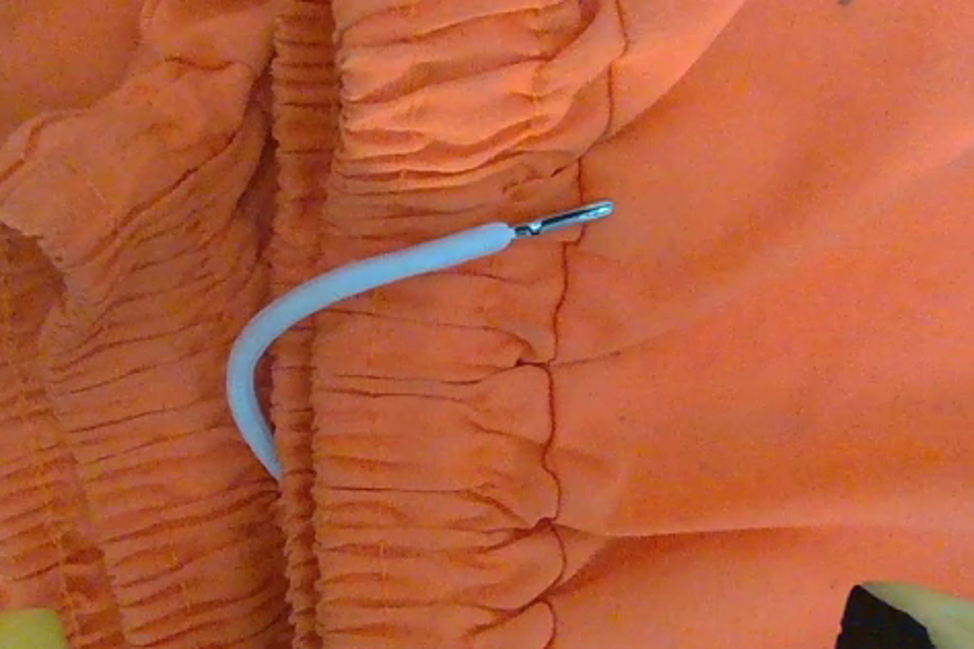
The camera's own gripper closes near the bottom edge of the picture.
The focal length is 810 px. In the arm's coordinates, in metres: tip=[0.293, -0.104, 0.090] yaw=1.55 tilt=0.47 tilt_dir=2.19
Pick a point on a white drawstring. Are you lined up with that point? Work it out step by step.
White drawstring: pixel (493, 237)
Spot straight below the gripper: (366, 516)
Gap right in the picture: about 0.019 m
Gap up in the picture: about 0.042 m
Picture right, in the arm's axes = (cos(yaw), sin(yaw)) = (cos(1.55), sin(1.55)) = (0.021, 1.000)
Picture up, in the arm's axes = (-sin(yaw), cos(yaw)) = (-1.000, 0.021)
Move = gap right * picture right + gap up * picture up = 0.019 * (0.021, 1.000) + 0.042 * (-1.000, 0.021) = (-0.042, 0.020) m
Target = tip + move = (0.293, -0.104) + (-0.042, 0.020) = (0.251, -0.084) m
Length of the move = sqrt((-0.042)^2 + 0.020^2) = 0.047 m
Lined up (within 0.02 m)? 0.047 >= 0.02, so no
